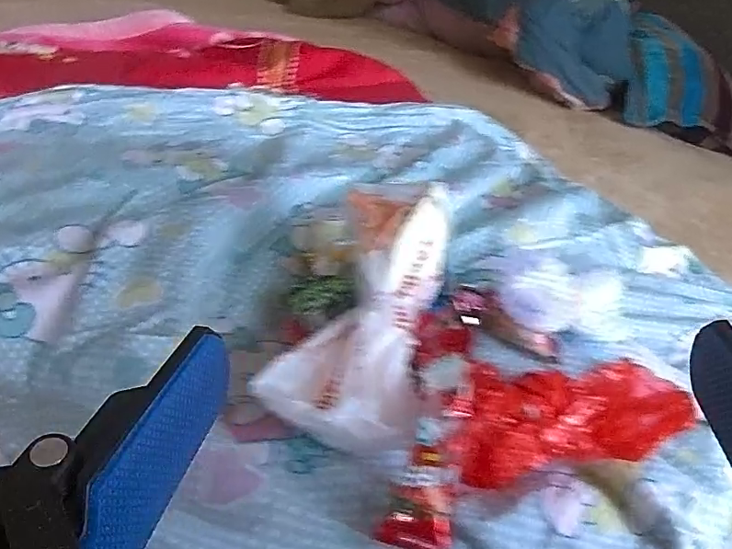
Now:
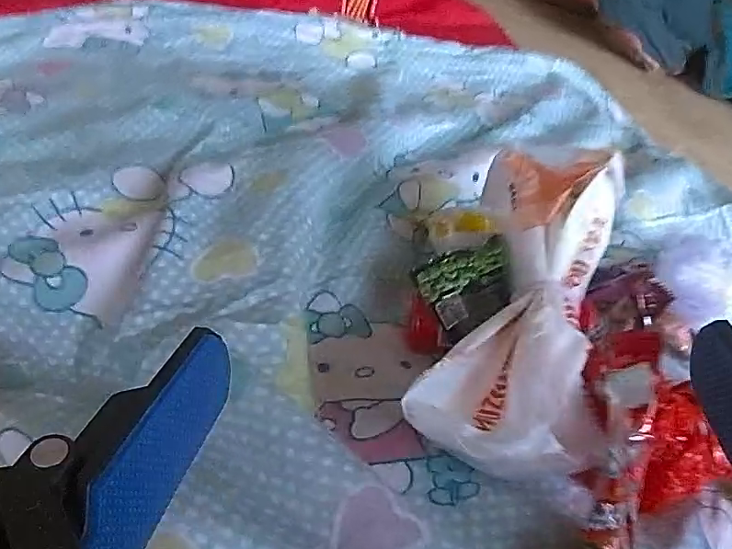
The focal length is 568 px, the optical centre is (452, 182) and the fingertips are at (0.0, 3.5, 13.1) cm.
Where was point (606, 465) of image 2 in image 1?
[416, 435]
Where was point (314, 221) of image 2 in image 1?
[211, 261]
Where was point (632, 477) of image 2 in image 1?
[448, 448]
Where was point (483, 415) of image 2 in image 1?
[325, 399]
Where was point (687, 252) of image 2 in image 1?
[522, 264]
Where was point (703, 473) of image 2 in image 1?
[536, 452]
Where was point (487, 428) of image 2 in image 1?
[326, 408]
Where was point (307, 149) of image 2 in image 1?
[207, 204]
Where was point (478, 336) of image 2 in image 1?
[318, 336]
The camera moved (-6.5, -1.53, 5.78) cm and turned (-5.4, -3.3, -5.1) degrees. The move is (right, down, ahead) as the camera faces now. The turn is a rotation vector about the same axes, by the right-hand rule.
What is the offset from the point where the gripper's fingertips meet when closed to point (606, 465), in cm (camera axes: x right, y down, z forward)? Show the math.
In image 1: (416, 435)
Lens distortion: too large to triangulate
Estimated depth ≈ 18.5 cm
Right of the camera ≈ 5.7 cm
Down from the camera ≈ 10.5 cm
Offset = (right, down, depth) - fingertips = (5.7, 10.5, 18.5) - (0.0, 3.5, 13.1) = (5.7, 7.0, 5.4) cm
Between the fingers? no
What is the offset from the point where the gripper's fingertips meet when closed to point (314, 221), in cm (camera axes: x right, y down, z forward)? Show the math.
In image 1: (211, 261)
Lens distortion: too large to triangulate
Estimated depth ≈ 28.7 cm
Right of the camera ≈ -7.2 cm
Down from the camera ≈ 2.0 cm
Offset = (right, down, depth) - fingertips = (-7.2, 2.0, 28.7) - (0.0, 3.5, 13.1) = (-7.2, -1.5, 15.6) cm
Between the fingers? no
